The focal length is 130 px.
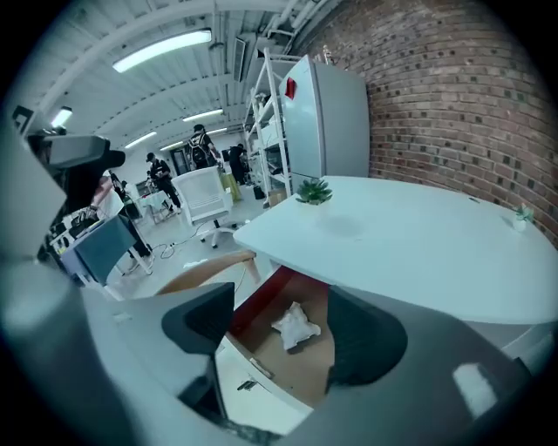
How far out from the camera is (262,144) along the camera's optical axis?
183.5 centimetres

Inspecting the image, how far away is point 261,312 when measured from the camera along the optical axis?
1.062 feet

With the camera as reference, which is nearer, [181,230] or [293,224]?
[293,224]

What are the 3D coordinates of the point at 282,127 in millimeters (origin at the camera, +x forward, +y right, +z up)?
(1085, 17, 870)

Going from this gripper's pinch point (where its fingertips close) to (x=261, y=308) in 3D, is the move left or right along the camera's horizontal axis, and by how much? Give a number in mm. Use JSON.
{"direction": "left", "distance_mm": 48}

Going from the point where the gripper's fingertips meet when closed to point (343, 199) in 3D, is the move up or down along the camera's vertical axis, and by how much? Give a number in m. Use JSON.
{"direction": "up", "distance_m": 0.109}

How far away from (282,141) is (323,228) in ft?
3.812

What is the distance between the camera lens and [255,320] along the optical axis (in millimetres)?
302

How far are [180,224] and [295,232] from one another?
3.102 metres

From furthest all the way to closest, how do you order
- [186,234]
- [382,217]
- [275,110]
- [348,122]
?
[186,234] → [275,110] → [348,122] → [382,217]

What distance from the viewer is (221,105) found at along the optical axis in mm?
3228

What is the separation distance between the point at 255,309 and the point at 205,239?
5.708 ft

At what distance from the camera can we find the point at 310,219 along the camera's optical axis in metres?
0.270

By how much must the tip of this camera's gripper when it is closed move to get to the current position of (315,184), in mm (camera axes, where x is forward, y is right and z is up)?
(119, 67, 117)

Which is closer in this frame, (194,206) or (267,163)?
(194,206)

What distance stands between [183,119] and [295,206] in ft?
15.536

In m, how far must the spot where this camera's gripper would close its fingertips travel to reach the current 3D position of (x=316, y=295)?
0.310

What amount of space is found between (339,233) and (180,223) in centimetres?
320.1

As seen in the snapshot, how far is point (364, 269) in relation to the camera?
0.144 meters

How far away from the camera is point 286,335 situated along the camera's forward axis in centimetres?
24.6

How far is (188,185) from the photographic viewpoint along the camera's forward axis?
1051 mm

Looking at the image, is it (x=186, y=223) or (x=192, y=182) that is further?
(x=186, y=223)

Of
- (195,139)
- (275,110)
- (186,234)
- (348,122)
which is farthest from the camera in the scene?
(186,234)

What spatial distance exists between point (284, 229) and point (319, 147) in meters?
0.709

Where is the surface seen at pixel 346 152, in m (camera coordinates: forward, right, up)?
(0.813, 0.461, 0.476)

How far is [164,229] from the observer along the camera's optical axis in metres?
2.374

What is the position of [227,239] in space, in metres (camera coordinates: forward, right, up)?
(1.635, -0.704, -0.246)
